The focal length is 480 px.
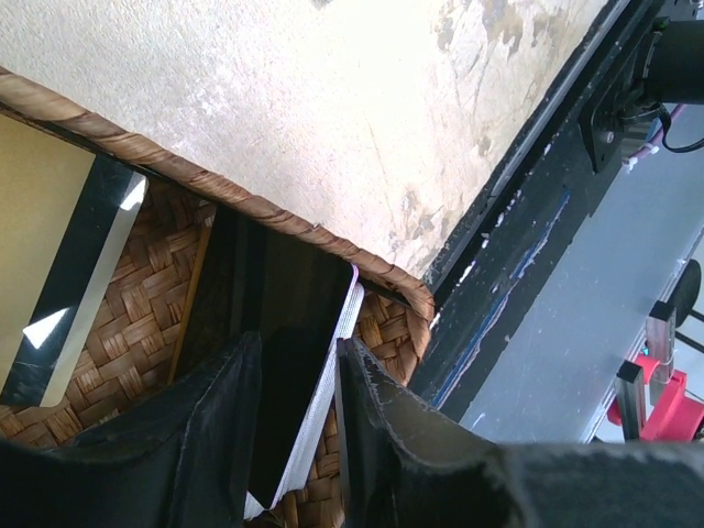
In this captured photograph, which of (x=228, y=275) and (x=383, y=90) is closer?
(x=228, y=275)

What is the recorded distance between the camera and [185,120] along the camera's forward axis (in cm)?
16.2

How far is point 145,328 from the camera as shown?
172 millimetres

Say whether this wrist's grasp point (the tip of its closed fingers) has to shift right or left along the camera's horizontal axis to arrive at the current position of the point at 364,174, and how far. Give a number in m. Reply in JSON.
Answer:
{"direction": "right", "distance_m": 0.023}

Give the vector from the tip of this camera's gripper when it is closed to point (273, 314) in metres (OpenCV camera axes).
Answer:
(-0.008, -0.009, 0.002)

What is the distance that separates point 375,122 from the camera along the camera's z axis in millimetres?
229

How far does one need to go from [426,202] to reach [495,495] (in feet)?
0.81

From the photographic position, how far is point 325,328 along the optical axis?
0.453 ft

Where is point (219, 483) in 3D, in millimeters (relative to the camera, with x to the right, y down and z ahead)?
(-30, 49, 104)

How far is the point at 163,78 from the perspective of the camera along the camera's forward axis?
15.3cm

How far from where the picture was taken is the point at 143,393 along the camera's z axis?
0.588ft

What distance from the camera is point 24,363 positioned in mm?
144

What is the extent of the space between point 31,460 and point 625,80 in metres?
0.47

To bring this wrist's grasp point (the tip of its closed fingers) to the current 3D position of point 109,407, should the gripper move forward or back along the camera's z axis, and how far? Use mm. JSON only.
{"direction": "forward", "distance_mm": 23}

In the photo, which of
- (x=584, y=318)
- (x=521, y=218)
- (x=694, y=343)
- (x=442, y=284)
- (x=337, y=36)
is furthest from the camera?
(x=694, y=343)

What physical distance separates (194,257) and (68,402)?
6.6 centimetres

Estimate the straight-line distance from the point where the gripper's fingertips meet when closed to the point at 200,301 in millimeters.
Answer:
49

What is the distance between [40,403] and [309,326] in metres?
0.10

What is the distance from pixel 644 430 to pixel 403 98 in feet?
3.00

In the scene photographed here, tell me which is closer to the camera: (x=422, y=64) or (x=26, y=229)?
(x=26, y=229)

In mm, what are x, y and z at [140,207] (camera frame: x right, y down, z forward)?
(-72, -19, 157)

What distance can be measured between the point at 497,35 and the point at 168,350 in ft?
0.81

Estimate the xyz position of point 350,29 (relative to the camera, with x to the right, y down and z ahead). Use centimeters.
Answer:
(-0.1, -9.9, 20.1)

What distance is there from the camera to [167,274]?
172 millimetres

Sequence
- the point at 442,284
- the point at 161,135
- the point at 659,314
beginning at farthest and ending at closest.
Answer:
the point at 659,314 → the point at 442,284 → the point at 161,135

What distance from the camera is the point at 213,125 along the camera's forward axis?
0.17 metres
